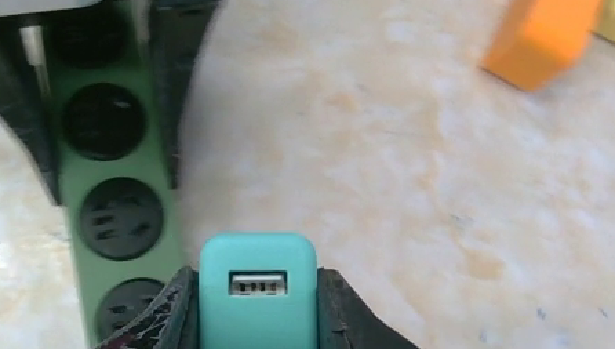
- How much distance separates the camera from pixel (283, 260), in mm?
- approx. 125 mm
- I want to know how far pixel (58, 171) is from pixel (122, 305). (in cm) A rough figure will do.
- approx. 6 cm
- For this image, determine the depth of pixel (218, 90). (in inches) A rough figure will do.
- approx. 12 in
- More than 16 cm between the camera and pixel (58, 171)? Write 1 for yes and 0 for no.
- 1
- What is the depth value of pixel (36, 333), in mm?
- approx. 263 mm
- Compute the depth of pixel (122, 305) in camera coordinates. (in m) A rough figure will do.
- approx. 0.24 m
